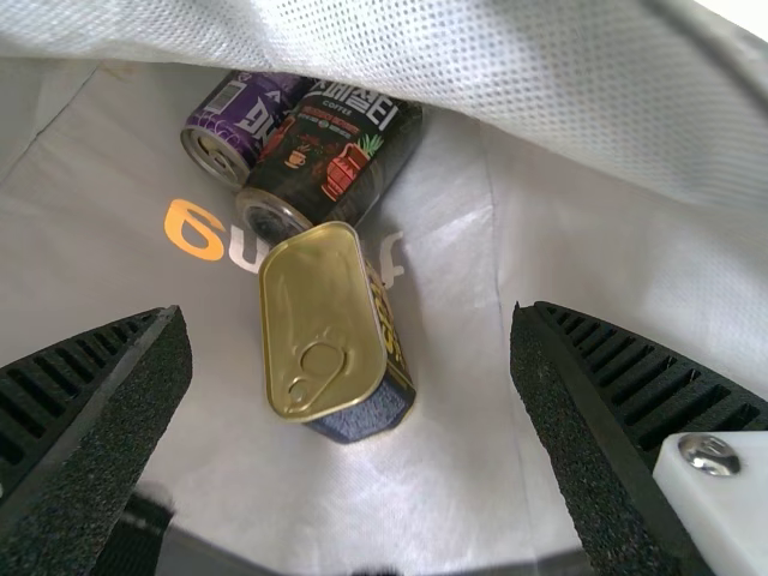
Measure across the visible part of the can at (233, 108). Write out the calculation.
Actual span ≈ 4.1 cm
Endpoints: (212, 93), (270, 133)
Span in pixels = √((270 - 212)² + (133 - 93)²) = 70 px
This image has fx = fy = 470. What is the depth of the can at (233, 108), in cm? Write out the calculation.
Depth = focal length × actual span / span in pixels = 470 × 4.1 / 70 = 27.5 cm
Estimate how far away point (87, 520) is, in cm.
7.1
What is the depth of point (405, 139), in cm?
28.7
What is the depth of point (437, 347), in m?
0.271
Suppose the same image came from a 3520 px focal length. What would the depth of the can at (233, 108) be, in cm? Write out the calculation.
Depth = focal length × actual span / span in pixels = 3520 × 4.1 / 70 = 206.2 cm
